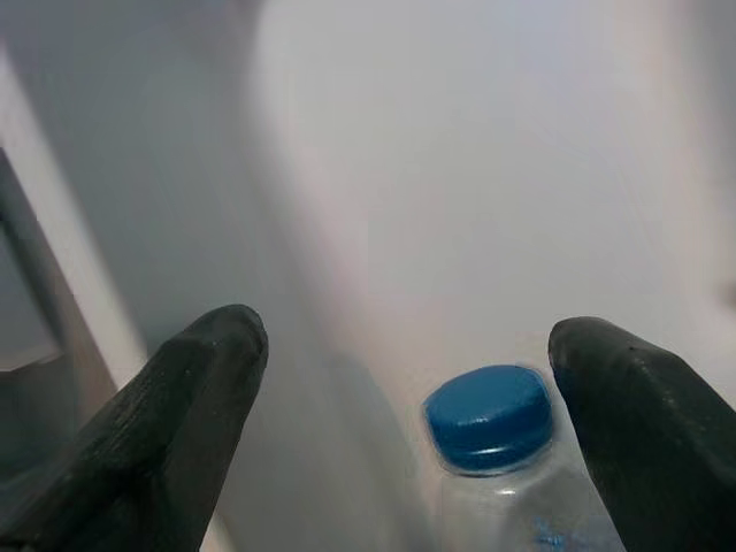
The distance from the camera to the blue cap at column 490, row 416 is 0.096 m.
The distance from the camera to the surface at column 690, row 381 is 0.068 m.
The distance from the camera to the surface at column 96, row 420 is 0.064 m.
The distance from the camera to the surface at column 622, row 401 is 0.073 m.
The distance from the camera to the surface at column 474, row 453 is 0.095 m.
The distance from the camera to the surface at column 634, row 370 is 0.072 m.
